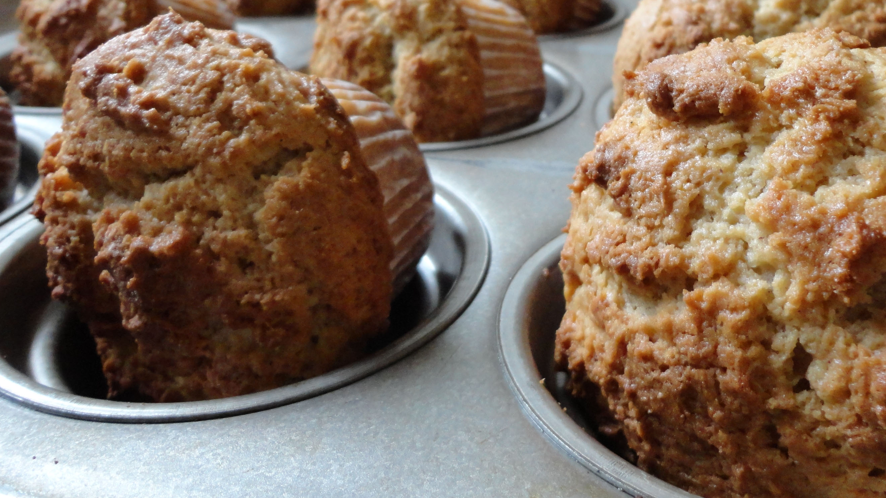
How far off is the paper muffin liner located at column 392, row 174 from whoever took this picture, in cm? approximately 23.3 cm
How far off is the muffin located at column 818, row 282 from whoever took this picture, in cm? approximately 17.7 cm
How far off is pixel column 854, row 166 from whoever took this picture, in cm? approximately 18.1 cm
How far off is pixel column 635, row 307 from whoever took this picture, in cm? approximately 19.1 cm
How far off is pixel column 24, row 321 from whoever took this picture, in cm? approximately 23.3 cm
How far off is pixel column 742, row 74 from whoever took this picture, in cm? approximately 19.1 cm
